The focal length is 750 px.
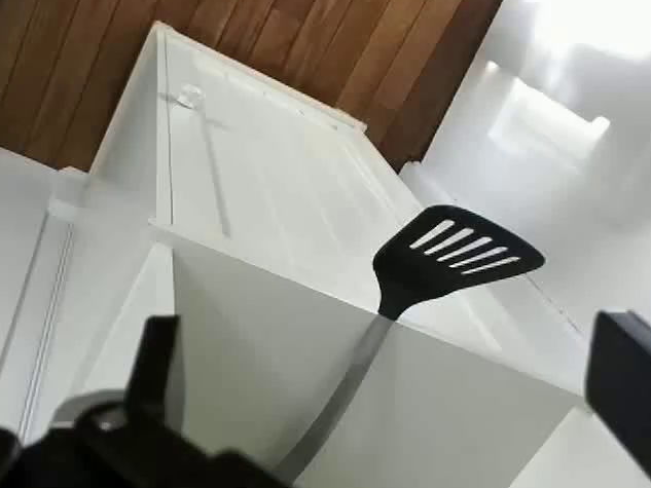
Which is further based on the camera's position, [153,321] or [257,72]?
[257,72]

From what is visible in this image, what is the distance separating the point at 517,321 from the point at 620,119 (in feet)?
0.889

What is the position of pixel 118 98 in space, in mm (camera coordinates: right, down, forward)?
(-351, -248, 1252)

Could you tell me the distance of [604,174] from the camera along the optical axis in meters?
0.943

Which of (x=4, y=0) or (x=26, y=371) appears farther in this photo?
(x=4, y=0)

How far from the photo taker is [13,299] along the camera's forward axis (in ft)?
2.580

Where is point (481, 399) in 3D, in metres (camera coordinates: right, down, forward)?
(0.119, 0.120, 0.598)

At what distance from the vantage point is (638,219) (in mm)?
874

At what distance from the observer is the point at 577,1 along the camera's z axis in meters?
1.101

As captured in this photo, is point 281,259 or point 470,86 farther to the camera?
point 470,86

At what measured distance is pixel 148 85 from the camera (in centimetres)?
93.4

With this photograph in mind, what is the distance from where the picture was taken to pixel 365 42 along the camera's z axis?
129.0cm

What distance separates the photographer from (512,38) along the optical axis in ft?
4.047

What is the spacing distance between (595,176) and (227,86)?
1.631 ft

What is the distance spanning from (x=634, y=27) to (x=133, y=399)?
38.94 inches

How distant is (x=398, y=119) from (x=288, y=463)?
2.853 ft

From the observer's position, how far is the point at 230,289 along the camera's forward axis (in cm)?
52.4
